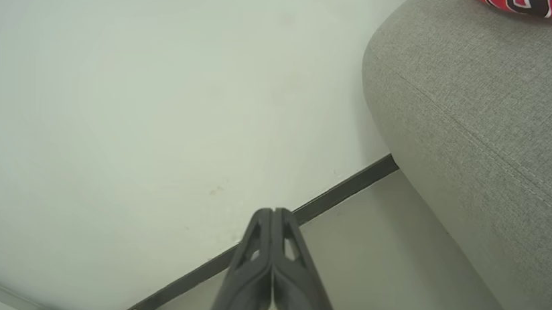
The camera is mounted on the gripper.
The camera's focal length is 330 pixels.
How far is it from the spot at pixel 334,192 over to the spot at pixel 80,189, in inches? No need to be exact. 22
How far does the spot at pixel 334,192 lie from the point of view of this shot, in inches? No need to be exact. 30
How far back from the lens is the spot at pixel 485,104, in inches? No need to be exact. 10
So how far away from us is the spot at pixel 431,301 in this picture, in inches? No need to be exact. 19
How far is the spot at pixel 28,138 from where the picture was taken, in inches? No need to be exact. 25
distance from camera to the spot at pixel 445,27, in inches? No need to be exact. 14
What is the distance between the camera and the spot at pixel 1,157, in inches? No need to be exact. 25
